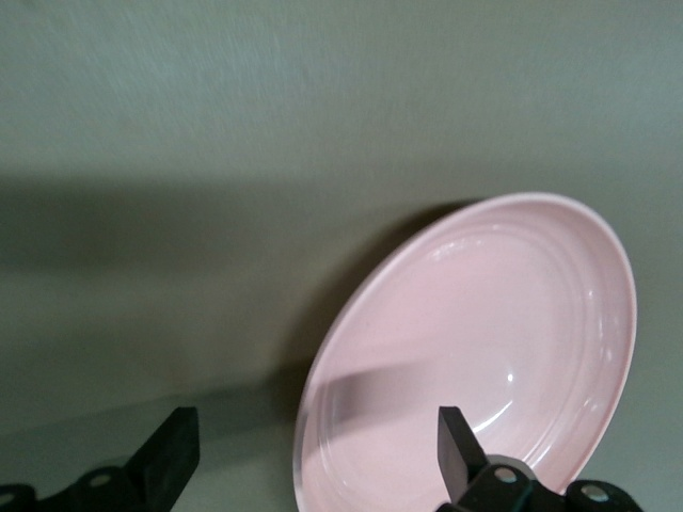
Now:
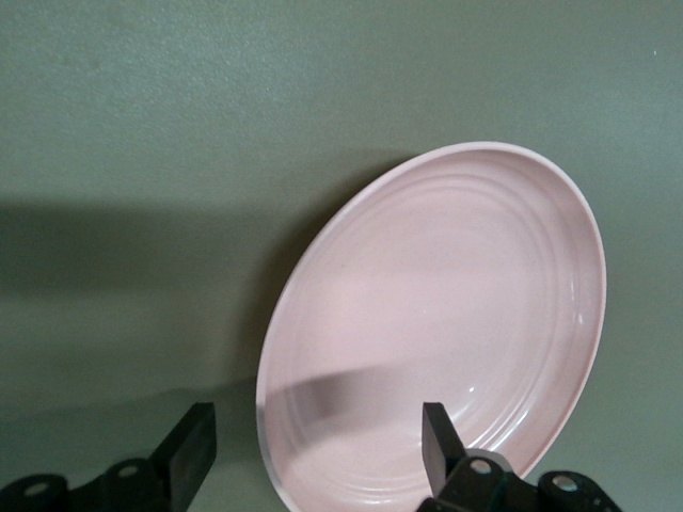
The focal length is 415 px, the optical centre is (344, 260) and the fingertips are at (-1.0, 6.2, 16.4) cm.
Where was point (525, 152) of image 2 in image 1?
[571, 203]
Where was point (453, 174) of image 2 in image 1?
[496, 218]
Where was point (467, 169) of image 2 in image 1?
[511, 214]
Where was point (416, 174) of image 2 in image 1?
[461, 223]
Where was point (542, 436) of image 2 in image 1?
[574, 458]
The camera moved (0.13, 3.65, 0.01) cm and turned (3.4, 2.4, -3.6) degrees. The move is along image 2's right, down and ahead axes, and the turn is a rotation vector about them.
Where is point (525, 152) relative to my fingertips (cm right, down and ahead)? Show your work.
Same point in image 1: (571, 203)
Lens distortion: small
Without the rotation = (571, 203) rotated by (-3.4, -2.4, 3.6) degrees = (550, 242)
Disparity in y = 242 − 152 = 90 px
Pixels from centre = 242 − 260 = -18 px
Depth = (focal length × move down − pixels from centre × move ahead) / disparity = (415 × 3.65 − (-18) × 0.01) / 90 = (1514.75 − (-0.18)) / 90 = 1514.93 / 90 = 16.8 cm
Right of the camera = (x − centre x) × depth / focal length = (525 − 344) × 16.8 / 415 = 7.3 cm
Down from the camera = (y − centre y) × depth / focal length = (152 − 260) × 16.8 / 415 = -4.4 cm
Offset = (right, down, depth) − fingertips = (7.3, -4.4, 16.8) − (-1.0, 6.2, 16.4) = (8.3, -10.6, 0.4) cm
Between the fingers? no
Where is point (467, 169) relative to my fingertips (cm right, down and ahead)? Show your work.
Same point in image 1: (511, 214)
Lens distortion: small
Without the rotation = (511, 214) rotated by (-3.4, -2.4, 3.6) degrees = (492, 249)
Disparity in y = 249 − 169 = 80 px
Pixels from centre = 249 − 260 = -11 px
Depth = (focal length × move down − pixels from centre × move ahead) / disparity = (415 × 3.65 − (-11) × 0.01) / 80 = (1514.75 − (-0.11)) / 80 = 1514.86 / 80 = 18.9 cm
Right of the camera = (x − centre x) × depth / focal length = (467 − 344) × 18.9 / 415 = 5.6 cm
Down from the camera = (y − centre y) × depth / focal length = (169 − 260) × 18.9 / 415 = -4.1 cm
Offset = (right, down, depth) − fingertips = (5.6, -4.1, 18.9) − (-1.0, 6.2, 16.4) = (6.6, -10.3, 2.5) cm
Between the fingers? no
